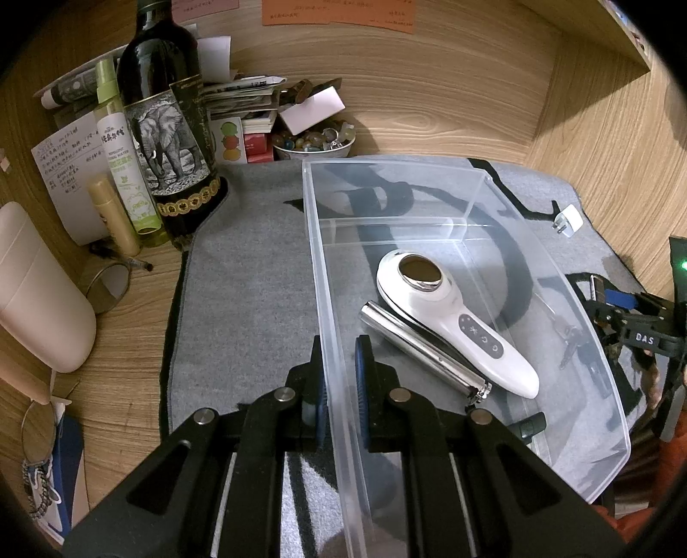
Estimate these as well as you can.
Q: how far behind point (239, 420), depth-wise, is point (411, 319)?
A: 9.6cm
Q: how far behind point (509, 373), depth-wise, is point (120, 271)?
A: 7.0cm
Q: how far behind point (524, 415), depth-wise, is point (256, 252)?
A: 8.1cm
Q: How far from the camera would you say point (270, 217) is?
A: 24.8cm
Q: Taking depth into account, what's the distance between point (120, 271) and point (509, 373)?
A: 36.9cm
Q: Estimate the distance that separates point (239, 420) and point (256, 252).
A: 17.3cm
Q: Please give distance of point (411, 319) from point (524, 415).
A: 11.9cm
